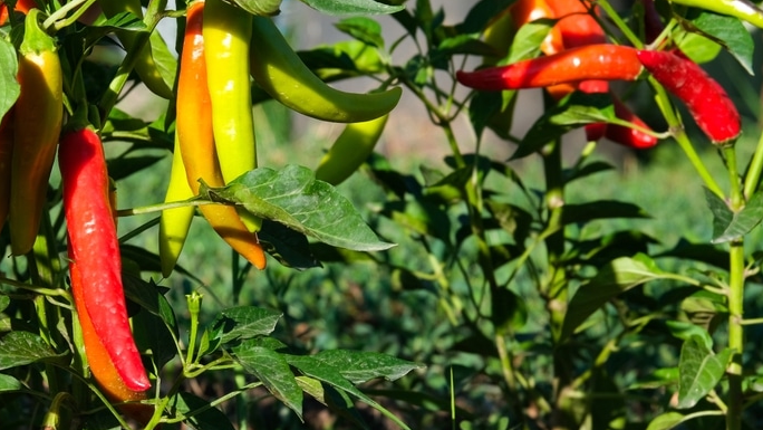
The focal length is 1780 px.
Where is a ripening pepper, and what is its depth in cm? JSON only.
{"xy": [203, 140], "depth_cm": 88.5}
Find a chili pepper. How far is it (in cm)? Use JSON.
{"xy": [97, 259], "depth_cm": 83.8}
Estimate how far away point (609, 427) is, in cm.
122.3
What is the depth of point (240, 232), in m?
0.890
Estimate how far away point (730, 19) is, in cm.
99.8
